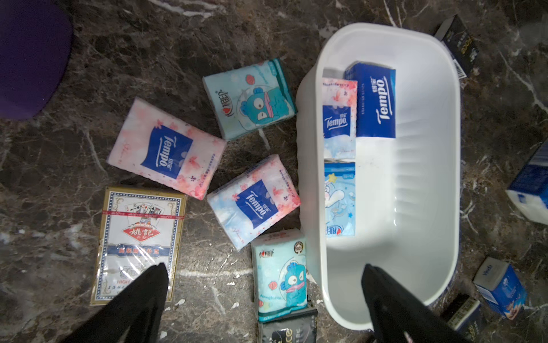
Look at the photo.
Input: Rotate the picture 270 degrees clockwise. Does the blue pack at (339, 172) end up above or below the teal pack at (248, 92)?
Output: Above.
Input: If the teal pack at (248, 92) were pushed straight toward the blue pack at (339, 172), which way would it move from the camera's view, left or right?
Output: Right.
